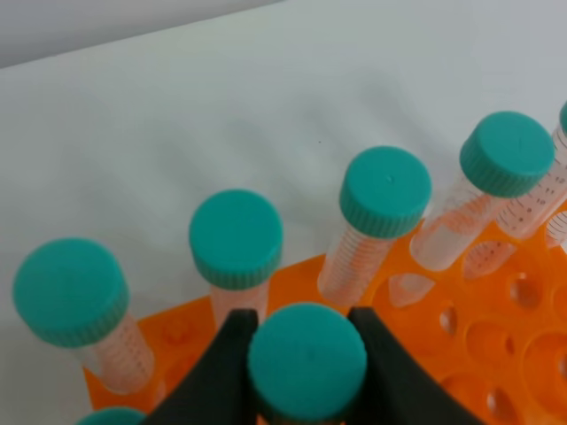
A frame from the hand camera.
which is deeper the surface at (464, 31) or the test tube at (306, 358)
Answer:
surface at (464, 31)
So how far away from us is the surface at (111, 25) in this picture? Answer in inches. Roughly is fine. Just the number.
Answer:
12
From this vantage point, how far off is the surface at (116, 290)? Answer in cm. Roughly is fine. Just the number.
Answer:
11
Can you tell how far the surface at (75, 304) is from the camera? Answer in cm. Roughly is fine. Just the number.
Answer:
11
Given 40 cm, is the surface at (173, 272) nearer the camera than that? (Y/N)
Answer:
Y
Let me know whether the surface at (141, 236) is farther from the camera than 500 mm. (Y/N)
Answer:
N
